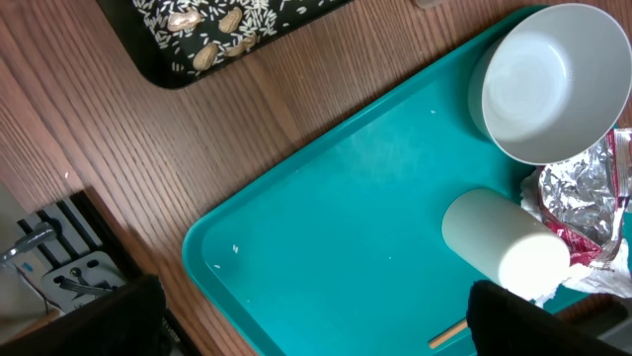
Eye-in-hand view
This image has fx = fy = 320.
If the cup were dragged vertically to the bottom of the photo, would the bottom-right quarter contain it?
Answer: Yes.
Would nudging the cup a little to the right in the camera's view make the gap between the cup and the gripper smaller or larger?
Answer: Larger.
